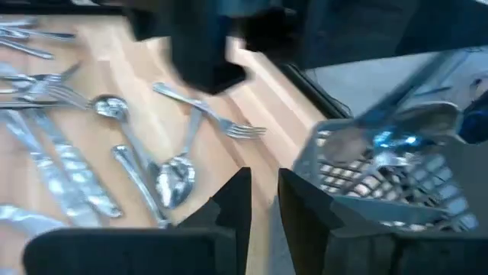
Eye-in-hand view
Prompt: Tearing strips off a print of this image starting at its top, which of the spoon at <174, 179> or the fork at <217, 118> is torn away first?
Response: the fork

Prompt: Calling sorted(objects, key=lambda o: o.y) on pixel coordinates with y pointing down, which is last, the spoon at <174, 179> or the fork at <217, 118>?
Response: the spoon

